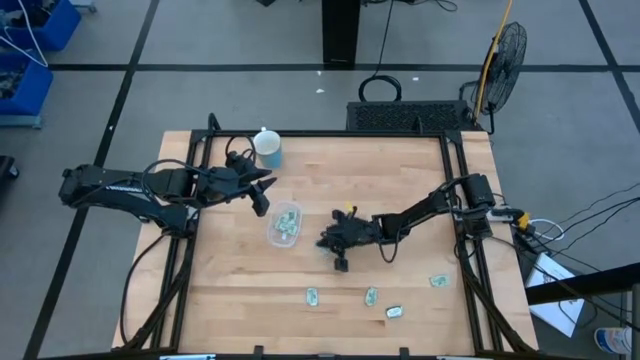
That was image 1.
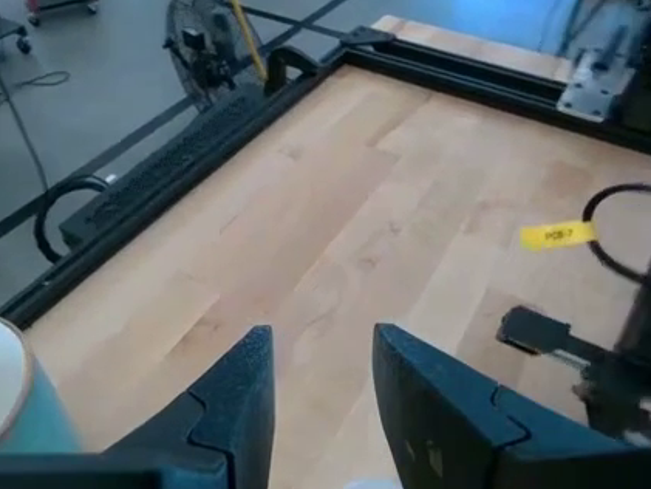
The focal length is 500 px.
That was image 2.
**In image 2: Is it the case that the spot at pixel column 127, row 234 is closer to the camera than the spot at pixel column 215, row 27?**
yes

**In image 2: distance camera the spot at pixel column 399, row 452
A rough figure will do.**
roughly 9 centimeters

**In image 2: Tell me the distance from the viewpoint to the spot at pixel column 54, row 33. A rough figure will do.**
roughly 299 centimeters

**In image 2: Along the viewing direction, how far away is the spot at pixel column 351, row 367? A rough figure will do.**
roughly 40 centimeters

